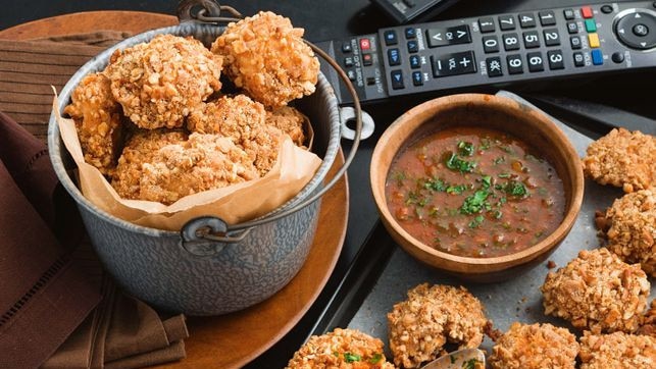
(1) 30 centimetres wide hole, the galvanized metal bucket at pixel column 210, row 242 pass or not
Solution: Yes
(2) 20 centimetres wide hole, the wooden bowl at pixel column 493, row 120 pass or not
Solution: Yes
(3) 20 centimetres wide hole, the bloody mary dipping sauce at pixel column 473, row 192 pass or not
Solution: Yes
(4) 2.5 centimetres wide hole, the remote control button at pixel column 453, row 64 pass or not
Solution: Yes
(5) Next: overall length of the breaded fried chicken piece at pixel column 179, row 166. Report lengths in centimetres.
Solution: Approximately 6.1 centimetres
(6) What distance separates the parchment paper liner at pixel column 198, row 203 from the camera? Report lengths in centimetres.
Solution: Approximately 58.6 centimetres
